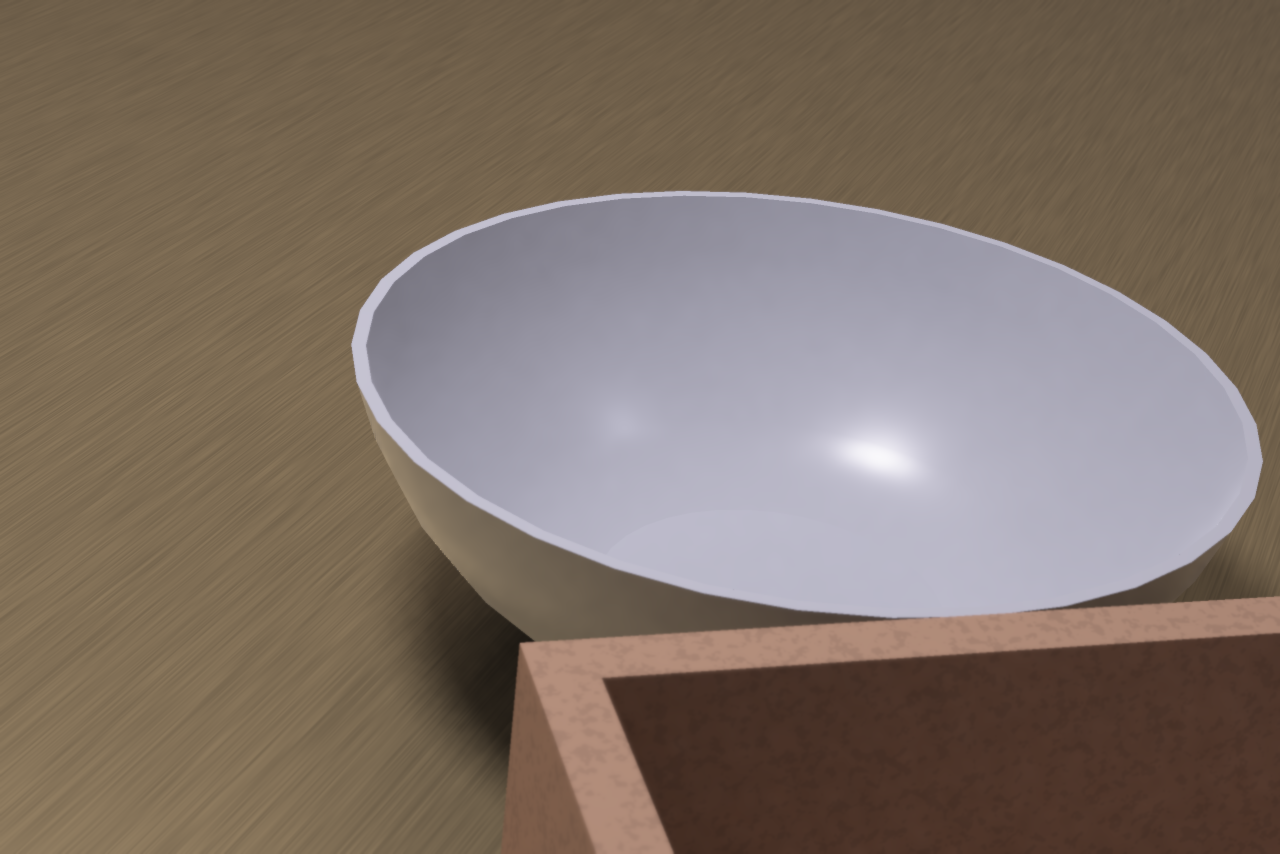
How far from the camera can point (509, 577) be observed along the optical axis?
1.350 feet

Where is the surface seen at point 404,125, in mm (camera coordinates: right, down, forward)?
(-80, -102, 744)

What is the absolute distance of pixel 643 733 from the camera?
0.35m

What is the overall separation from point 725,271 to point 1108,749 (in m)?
0.21

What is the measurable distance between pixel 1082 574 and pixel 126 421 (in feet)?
0.78

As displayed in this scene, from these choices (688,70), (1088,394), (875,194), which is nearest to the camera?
(1088,394)

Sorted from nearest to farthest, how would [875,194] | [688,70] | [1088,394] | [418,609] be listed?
[418,609] → [1088,394] → [875,194] → [688,70]

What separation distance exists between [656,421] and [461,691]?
4.22 inches

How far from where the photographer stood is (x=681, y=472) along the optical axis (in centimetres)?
53.6

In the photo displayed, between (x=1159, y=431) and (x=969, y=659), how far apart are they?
15.9 centimetres

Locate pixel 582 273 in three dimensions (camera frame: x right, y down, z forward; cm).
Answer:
(-1.4, -3.8, 53.7)

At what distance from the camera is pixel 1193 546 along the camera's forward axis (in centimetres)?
41.6

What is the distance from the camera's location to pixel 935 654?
35.4 centimetres

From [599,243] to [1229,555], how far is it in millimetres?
174

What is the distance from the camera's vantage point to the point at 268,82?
2.517 ft

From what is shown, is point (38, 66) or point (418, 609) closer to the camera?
point (418, 609)

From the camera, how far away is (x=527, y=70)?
806 mm

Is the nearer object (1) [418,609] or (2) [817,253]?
(1) [418,609]

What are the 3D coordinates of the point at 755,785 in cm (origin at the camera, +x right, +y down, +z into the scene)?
(1.9, 5.8, 35.7)

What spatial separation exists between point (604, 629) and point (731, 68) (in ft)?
1.52

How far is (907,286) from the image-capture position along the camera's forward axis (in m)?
0.55

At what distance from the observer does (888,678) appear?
35.3 centimetres
